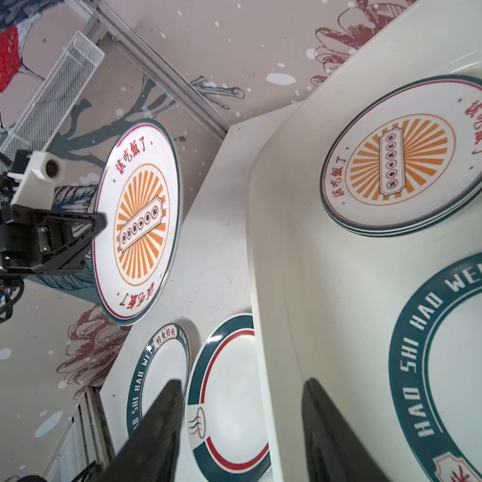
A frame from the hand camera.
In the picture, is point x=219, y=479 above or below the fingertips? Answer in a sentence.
In the picture, point x=219, y=479 is below the fingertips.
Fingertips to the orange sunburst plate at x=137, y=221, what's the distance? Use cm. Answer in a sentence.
From the fingertips, the distance to the orange sunburst plate at x=137, y=221 comes to 21.7 cm.
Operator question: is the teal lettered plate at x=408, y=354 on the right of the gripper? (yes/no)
Yes
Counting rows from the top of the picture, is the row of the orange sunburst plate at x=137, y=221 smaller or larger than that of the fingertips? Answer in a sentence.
The row number is smaller for the orange sunburst plate at x=137, y=221.
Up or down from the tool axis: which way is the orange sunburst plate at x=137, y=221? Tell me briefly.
You'd move down.
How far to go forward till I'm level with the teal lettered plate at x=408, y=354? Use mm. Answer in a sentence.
The approach depth from the fingertips to the teal lettered plate at x=408, y=354 is about 93 mm.
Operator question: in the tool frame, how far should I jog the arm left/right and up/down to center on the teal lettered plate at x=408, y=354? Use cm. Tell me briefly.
Shift 13.7 cm to the right and 9.1 cm down.
